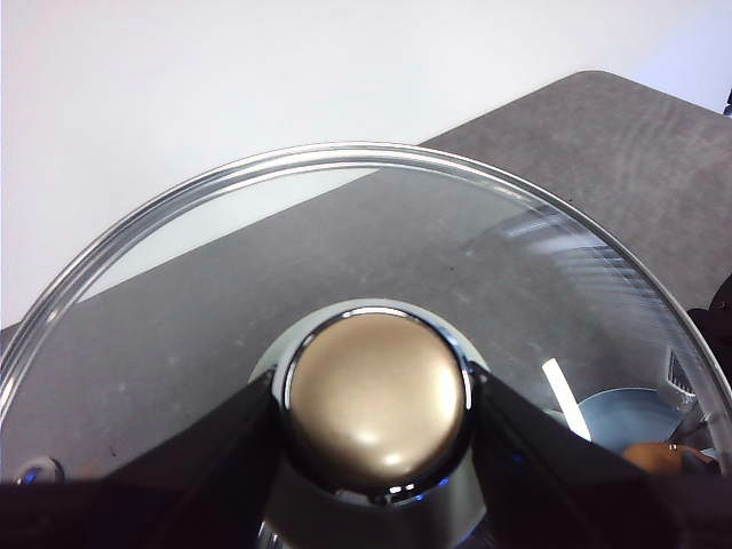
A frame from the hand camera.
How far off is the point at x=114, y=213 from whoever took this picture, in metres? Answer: Somewhere near 0.707 metres.
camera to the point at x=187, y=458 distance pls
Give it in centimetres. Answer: 8.5 centimetres.
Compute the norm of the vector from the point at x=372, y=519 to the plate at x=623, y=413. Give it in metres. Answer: Best guess: 0.499 metres.
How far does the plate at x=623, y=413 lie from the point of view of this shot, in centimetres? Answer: That's 52.8 centimetres.
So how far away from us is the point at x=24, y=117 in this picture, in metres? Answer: I'd say 0.587 metres.
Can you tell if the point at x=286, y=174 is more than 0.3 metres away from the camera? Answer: No
